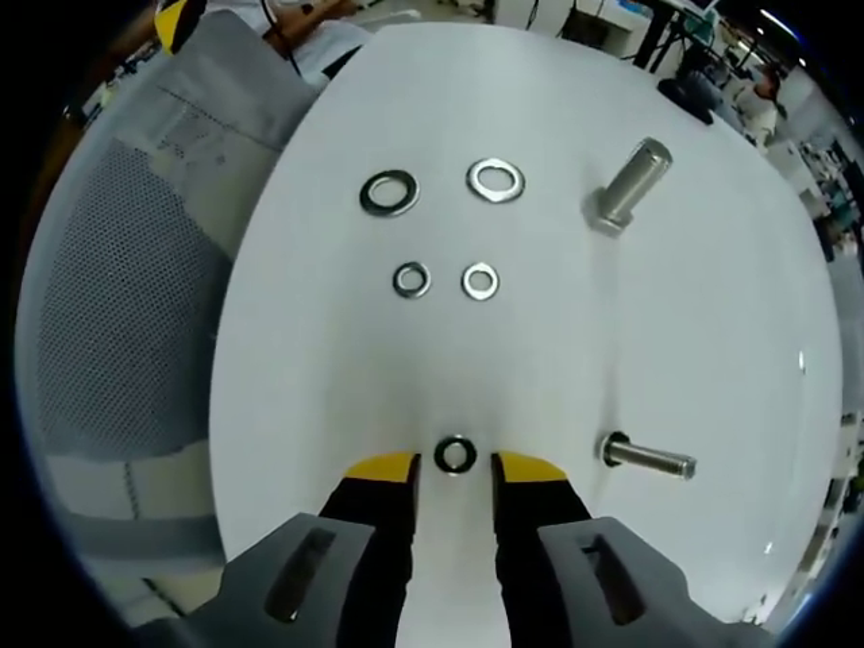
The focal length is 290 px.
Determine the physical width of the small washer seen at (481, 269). 1.9 cm.
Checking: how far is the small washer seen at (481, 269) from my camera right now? 14.1 cm.
